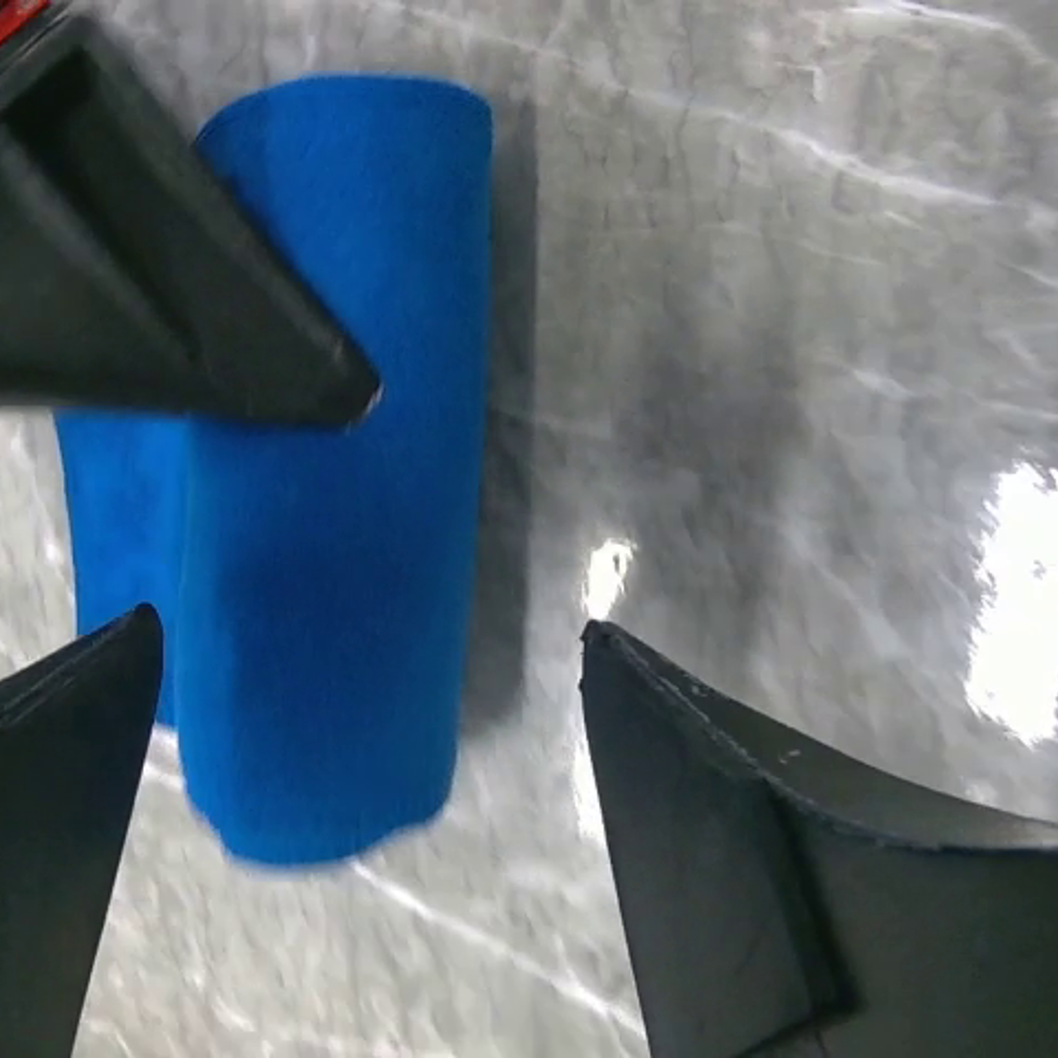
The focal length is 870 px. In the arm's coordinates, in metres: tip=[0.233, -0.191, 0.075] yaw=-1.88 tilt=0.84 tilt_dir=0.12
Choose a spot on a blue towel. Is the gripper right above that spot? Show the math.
Blue towel: at (322, 545)
Going straight down, the gripper lands at: (427, 609)
Offset right in the picture ≈ -0.017 m
Offset up in the picture ≈ 0.013 m
Picture right, in the arm's axes = (cos(yaw), sin(yaw)) = (cos(-1.88), sin(-1.88)) = (-0.304, -0.953)
Picture up, in the arm's axes = (-sin(yaw), cos(yaw)) = (0.953, -0.304)
Move = offset right · picture right + offset up · picture up = -0.017 · (-0.304, -0.953) + 0.013 · (0.953, -0.304) = (0.018, 0.012) m
New position = tip + move = (0.233, -0.191) + (0.018, 0.012) = (0.251, -0.179) m
Distance to move = √(0.018² + 0.012²) = 0.022 m
Lined up (within 0.02 m)? 0.022 ≥ 0.02, so no
